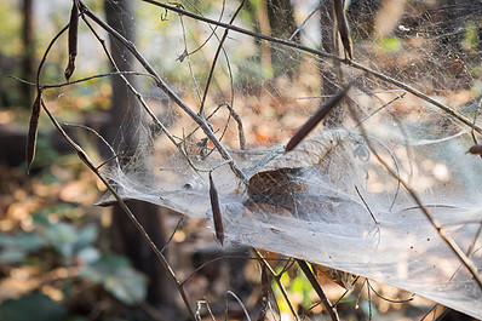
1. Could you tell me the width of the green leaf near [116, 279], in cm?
4.2
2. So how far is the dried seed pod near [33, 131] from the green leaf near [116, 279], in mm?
412
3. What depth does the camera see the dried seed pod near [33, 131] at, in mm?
382
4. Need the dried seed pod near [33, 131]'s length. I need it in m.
0.045
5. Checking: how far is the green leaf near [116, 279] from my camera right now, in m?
0.768
